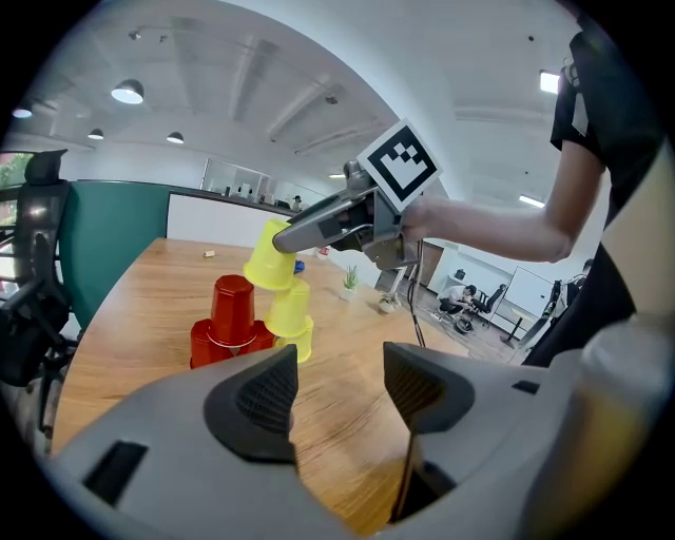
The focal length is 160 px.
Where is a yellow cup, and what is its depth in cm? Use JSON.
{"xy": [268, 269], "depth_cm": 17.5}
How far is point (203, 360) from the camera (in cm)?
16.2
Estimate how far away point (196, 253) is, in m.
0.502
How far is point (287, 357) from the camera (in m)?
0.077
